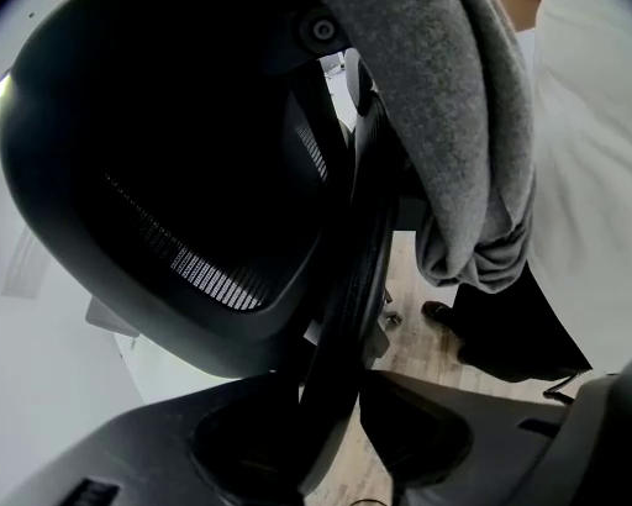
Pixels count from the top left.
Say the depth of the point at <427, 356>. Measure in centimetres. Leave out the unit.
85
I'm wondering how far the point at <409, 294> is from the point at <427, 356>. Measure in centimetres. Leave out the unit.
40
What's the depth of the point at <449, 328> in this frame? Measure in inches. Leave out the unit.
33
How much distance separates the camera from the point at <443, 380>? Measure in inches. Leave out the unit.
29
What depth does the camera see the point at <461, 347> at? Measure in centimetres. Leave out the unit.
80
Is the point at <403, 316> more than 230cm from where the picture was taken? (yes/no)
no
